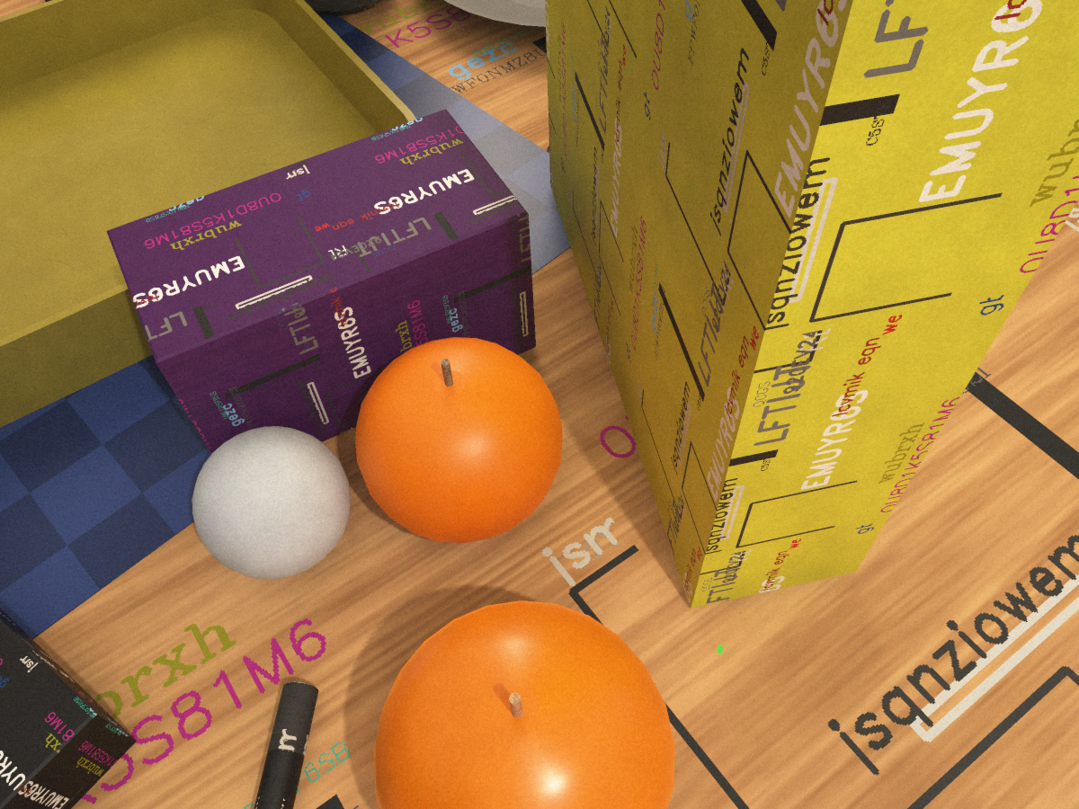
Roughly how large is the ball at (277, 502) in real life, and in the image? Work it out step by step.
Actual size ≈ 4.6 cm
Edges: (192, 502), (350, 502)
Size in pixels = 350 − 192 = 158 px
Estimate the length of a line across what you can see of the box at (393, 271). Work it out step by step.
Actual size ≈ 12.1 cm
Edges: (155, 357), (528, 223)
Size in pixels = √((528 − 155)² + (357 − 223)²) = 396 px
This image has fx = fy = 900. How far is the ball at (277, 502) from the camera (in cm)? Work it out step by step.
Distance from the camera = focal length × actual size / size in pixels = 900 × 4.6 / 158 = 26.2 cm
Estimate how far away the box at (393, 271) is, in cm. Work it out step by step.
Distance from the camera = focal length × actual size / size in pixels = 900 × 12.1 / 396 = 27.5 cm
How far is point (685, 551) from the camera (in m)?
0.277
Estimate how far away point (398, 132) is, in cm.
31.6
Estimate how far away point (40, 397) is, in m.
0.336
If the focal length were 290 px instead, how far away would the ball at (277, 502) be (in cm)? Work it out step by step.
Distance from the camera = focal length × actual size / size in pixels = 290 × 4.6 / 158 = 8.4 cm
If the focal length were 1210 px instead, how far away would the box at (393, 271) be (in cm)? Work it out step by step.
Distance from the camera = focal length × actual size / size in pixels = 1210 × 12.1 / 396 = 37.0 cm
